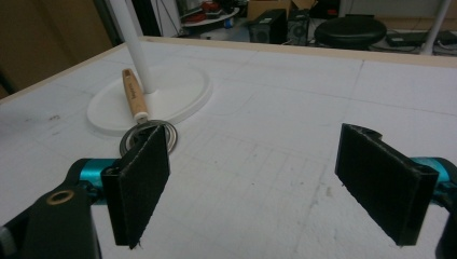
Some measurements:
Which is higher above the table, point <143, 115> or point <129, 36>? Point <129, 36>
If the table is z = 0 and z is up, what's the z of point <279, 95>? About 0.0 cm
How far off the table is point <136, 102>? About 3.1 cm
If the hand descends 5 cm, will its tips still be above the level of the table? Yep
